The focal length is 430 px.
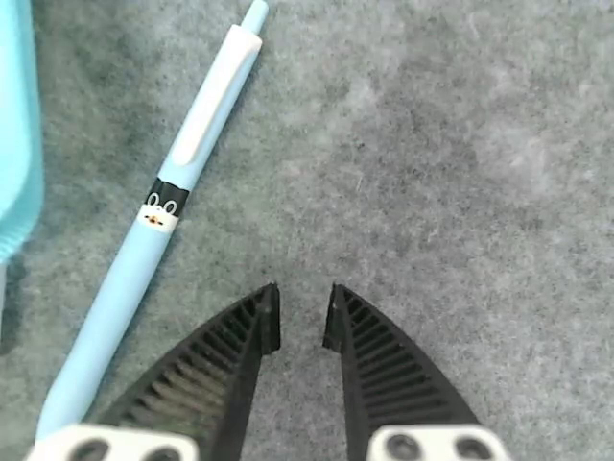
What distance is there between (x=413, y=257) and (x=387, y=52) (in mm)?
70

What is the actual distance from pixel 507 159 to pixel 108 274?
0.435ft

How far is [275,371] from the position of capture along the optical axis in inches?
5.24

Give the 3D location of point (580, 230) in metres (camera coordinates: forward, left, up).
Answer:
(0.152, -0.093, 0.000)

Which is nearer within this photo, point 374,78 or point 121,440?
point 121,440

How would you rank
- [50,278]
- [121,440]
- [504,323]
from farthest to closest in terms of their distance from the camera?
[504,323], [50,278], [121,440]

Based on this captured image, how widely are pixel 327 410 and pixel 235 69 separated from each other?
10.8 centimetres

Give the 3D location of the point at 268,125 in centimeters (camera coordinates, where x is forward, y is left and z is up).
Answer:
(13.8, 1.5, 3.4)

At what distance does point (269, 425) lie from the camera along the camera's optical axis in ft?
0.432

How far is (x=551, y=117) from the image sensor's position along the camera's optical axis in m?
0.154

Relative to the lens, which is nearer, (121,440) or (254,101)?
(121,440)

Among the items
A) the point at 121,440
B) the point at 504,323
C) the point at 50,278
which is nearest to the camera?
the point at 121,440

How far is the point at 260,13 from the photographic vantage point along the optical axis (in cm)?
13.8

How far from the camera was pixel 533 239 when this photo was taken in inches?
5.88

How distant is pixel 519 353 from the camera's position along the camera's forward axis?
0.146m

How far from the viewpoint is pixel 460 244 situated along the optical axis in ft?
0.476

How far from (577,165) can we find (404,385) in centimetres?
11.2

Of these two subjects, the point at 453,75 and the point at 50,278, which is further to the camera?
the point at 453,75

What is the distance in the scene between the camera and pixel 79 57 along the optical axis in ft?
0.429

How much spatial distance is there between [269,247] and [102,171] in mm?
54

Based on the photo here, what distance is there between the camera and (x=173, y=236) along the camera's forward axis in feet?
0.430

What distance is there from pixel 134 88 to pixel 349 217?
7.7 centimetres

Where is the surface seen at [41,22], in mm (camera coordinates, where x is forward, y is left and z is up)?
(130, 83, 63)
